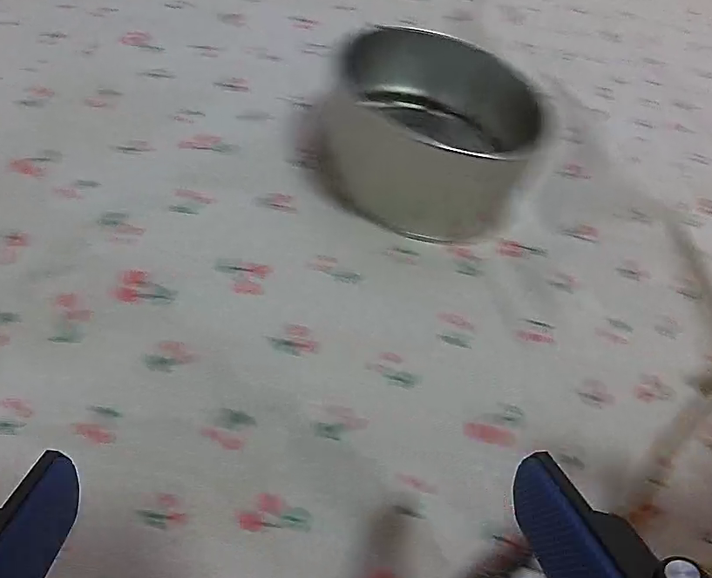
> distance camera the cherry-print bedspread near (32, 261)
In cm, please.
17.3 centimetres.
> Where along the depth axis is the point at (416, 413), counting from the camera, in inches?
6.7 inches.
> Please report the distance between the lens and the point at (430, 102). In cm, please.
26.6 centimetres.
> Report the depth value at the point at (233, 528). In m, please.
0.142 metres.
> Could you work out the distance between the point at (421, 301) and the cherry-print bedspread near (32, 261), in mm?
145 millimetres.
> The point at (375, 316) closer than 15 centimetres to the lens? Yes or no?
No.
